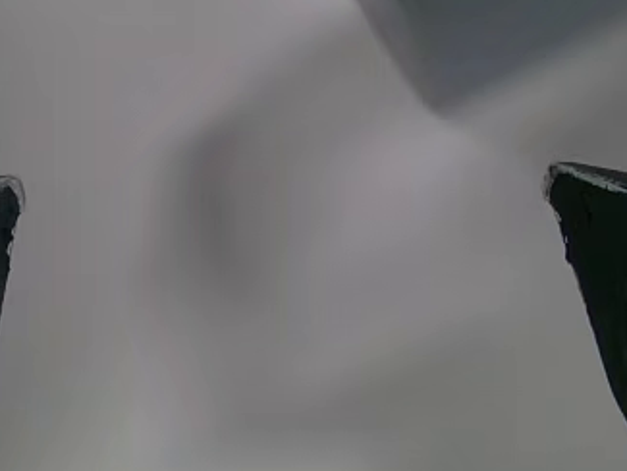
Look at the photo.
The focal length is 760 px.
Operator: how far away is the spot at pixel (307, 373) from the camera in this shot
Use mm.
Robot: 127 mm from the camera.
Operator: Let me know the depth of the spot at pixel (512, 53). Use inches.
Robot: 5.1 in from the camera.
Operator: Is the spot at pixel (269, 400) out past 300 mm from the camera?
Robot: no
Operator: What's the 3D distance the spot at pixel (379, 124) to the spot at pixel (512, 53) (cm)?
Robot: Looks like 2.6 cm.
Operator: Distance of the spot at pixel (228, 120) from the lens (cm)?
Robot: Approximately 14.3 cm.
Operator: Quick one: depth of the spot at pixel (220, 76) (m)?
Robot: I'd say 0.145 m.
